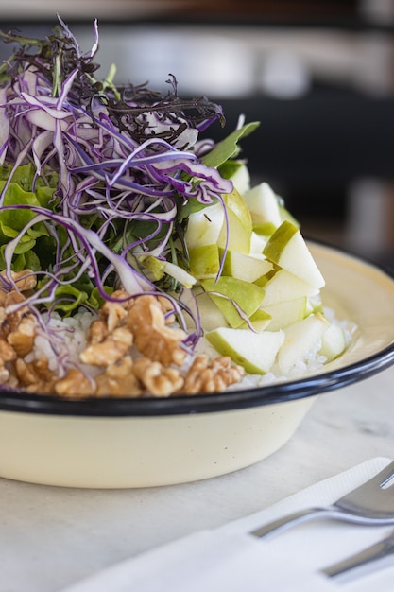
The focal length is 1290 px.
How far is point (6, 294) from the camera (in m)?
0.526
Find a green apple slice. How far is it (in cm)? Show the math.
Position in the image: (248, 347)
Opposite edges: (206, 338), (276, 354)
Size in pixels = √((276 − 206)² + (354 − 338)²) = 72 px
Real size ≈ 2.9 cm
Depth = focal length × real size ÷ size in pixels = 1290 × 2.9 ÷ 72 = 52.0 cm
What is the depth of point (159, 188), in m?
0.548
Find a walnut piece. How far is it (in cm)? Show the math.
Position in the image: (155, 332)
Opposite edges: (134, 301), (177, 365)
Size in pixels = √((177 − 134)² + (365 − 301)²) = 77 px
Real size ≈ 2.9 cm
Depth = focal length × real size ÷ size in pixels = 1290 × 2.9 ÷ 77 = 48.6 cm
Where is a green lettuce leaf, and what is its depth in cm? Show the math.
Position in the image: (228, 146)
Opposite edges: (206, 165), (258, 121)
Size in pixels = √((258 − 206)² + (165 − 121)²) = 68 px
Real size ≈ 3.0 cm
Depth = focal length × real size ÷ size in pixels = 1290 × 3.0 ÷ 68 = 56.9 cm
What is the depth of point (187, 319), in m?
0.535
